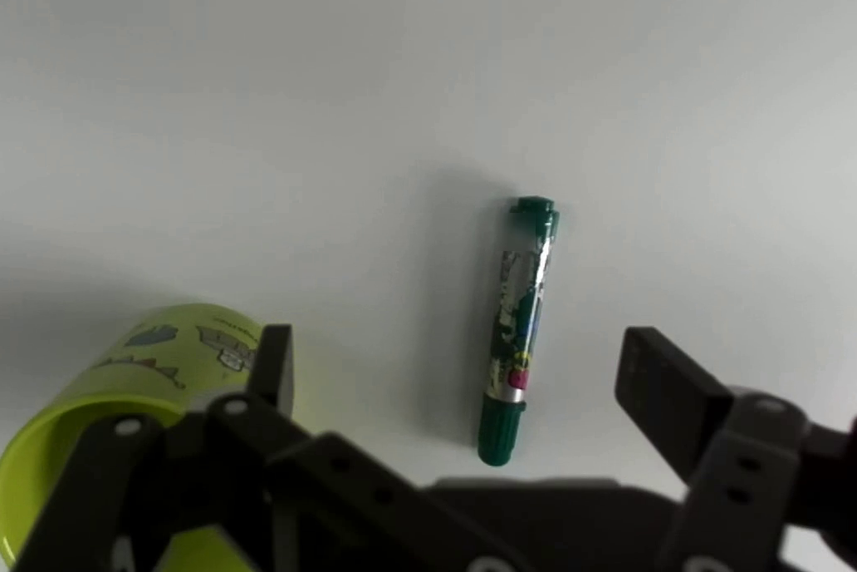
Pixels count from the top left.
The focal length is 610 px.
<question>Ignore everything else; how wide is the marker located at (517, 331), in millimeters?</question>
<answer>18</answer>
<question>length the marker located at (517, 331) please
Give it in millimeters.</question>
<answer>121</answer>
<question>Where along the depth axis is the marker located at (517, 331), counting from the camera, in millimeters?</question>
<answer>255</answer>
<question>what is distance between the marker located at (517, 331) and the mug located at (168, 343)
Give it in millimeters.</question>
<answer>140</answer>
